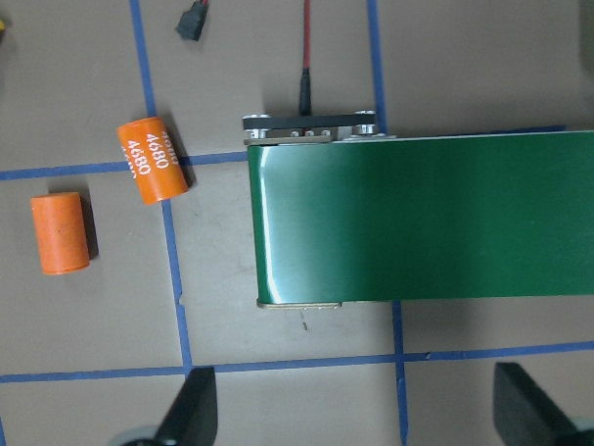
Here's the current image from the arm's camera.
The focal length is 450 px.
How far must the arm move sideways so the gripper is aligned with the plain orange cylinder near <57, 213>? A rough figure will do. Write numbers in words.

Left by twenty-eight centimetres.

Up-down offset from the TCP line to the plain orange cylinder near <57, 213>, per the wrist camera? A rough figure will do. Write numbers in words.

Up by two centimetres.

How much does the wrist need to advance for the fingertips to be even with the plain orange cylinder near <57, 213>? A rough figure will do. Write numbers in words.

Thirty centimetres.

